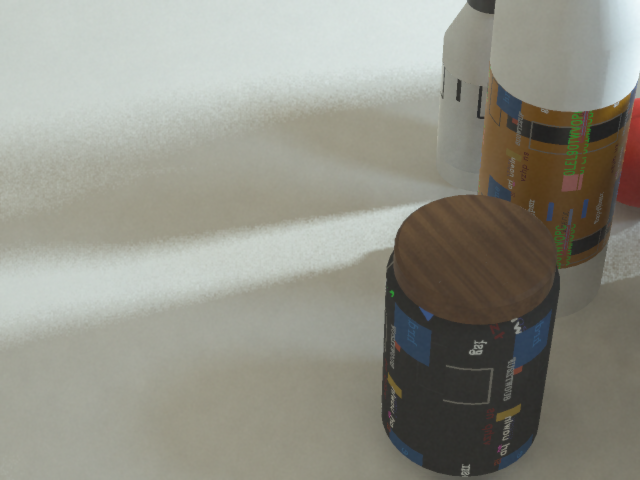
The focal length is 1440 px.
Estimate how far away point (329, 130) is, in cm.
93.9
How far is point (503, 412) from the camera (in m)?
0.698
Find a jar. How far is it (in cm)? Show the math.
Location: (468, 333)
Endpoints: (384, 332), (551, 338)
Span in the image = √((551 - 384)² + (338 - 332)²) = 167 px
True span ≈ 8.0 cm
Depth = focal length · true span / span in the image = 1440 · 8.0 / 167 = 69.0 cm
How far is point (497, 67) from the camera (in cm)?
72.5
